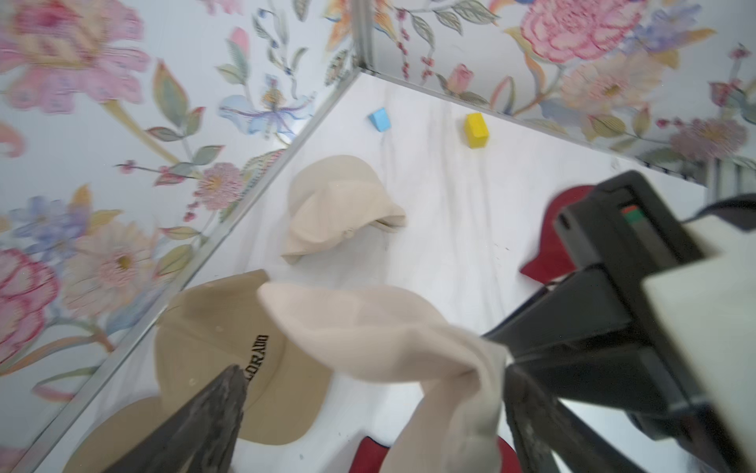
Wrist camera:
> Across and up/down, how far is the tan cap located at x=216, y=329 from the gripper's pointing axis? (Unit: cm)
Aligning the claw with the tan cap located at x=216, y=329 in the gripper's own frame takes 19.0 centimetres left and 15.5 centimetres down.
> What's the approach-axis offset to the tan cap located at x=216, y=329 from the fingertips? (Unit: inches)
6.8 inches in the pointing direction.
